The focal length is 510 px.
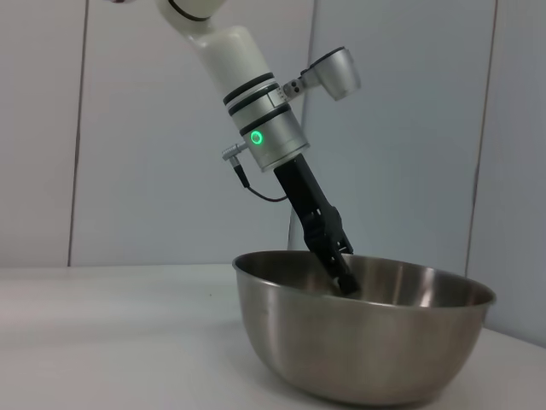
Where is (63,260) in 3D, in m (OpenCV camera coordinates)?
(-0.336, 0.084, 0.813)

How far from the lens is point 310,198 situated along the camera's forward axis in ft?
1.617

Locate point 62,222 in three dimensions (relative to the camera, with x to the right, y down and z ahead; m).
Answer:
(-0.334, 0.025, 0.805)

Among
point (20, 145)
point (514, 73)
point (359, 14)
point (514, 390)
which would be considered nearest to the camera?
point (514, 390)

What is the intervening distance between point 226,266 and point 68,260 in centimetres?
27.0

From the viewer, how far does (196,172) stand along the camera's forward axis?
3.000ft

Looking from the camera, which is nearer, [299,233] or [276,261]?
[276,261]

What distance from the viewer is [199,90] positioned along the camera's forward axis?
89.4 centimetres

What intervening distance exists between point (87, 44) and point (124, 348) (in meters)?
0.508

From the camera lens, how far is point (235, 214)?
97.0 cm

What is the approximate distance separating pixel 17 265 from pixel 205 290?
28.7cm

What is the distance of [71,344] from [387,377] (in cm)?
28.4

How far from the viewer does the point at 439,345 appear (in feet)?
1.193

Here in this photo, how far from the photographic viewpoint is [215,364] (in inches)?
18.07

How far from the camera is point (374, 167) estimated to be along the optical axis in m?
0.866

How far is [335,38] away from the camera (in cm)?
95.1

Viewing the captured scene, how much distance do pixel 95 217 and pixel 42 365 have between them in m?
0.438

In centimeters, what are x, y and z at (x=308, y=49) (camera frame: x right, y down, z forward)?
(5.7, -30.4, 100.4)

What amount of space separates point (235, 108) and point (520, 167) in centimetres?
38.8

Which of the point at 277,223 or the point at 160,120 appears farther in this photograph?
the point at 277,223

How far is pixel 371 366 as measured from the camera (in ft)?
1.191

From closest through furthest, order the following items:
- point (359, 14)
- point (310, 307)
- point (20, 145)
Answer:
point (310, 307) < point (20, 145) < point (359, 14)

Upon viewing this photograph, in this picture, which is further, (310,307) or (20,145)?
(20,145)
